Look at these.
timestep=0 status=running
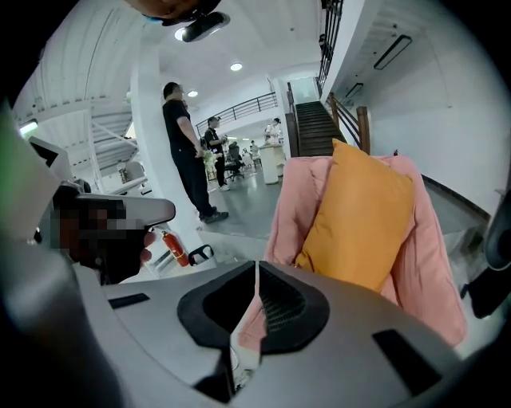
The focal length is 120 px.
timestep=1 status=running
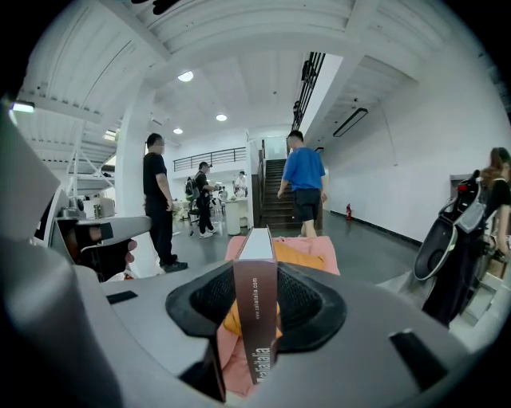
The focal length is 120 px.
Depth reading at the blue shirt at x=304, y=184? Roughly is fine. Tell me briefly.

53 in, roughly.

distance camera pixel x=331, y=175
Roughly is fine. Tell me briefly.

Somewhere near 154 in.

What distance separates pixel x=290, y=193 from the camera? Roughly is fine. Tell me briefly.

Maybe 144 in.

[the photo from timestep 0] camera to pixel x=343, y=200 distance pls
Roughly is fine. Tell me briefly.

About 12 in from the camera.

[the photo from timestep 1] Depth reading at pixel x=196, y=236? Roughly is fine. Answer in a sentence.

Pixel x=196, y=236 sits about 96 in away.

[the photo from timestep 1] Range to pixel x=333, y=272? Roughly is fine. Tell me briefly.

Depth: 20 in.

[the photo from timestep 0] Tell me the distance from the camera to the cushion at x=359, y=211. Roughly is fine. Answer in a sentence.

It's 11 in away.

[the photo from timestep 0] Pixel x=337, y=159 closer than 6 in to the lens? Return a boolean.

false

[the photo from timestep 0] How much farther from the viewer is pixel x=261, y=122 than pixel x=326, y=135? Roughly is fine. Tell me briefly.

Around 101 in deeper.

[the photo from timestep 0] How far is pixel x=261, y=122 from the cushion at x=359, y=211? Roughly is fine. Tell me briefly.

Around 255 in, point to point.

